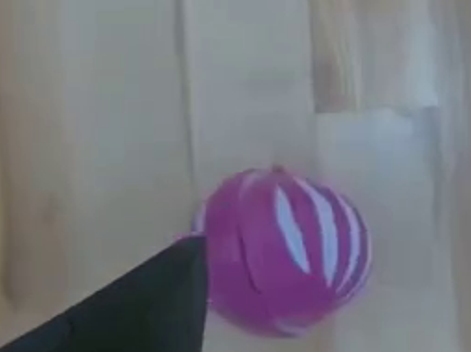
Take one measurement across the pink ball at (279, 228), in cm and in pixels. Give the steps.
Physical size ≈ 4.6 cm
Endpoints: (266, 172), (304, 330)
Size in the image = √((304 − 266)² + (330 − 172)²) = 163 px
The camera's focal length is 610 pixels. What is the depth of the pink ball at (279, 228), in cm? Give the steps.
Distance = focal length × physical size ÷ size in the image = 610 × 4.6 ÷ 163 = 17.2 cm
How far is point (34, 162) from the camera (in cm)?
20.4
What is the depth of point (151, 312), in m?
0.076
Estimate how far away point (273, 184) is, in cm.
16.9
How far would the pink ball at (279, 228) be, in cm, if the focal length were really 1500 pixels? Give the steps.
Distance = focal length × physical size ÷ size in the image = 1500 × 4.6 ÷ 163 = 42.3 cm
